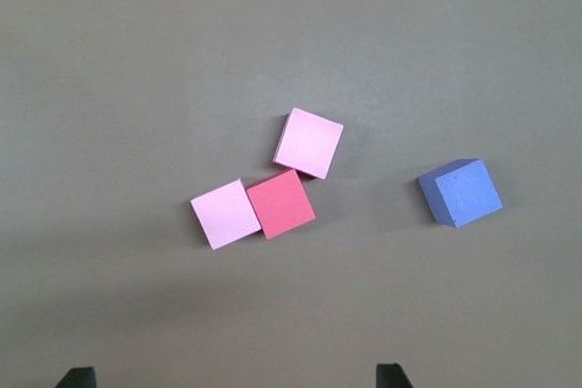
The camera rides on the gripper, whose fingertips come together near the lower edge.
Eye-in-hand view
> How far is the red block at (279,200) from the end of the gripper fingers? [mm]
362 mm
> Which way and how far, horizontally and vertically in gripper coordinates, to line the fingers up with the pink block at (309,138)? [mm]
right by 57 mm / up by 84 mm
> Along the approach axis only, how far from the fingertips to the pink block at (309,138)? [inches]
14 in
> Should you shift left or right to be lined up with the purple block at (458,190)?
right
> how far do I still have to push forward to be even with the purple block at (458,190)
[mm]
365 mm
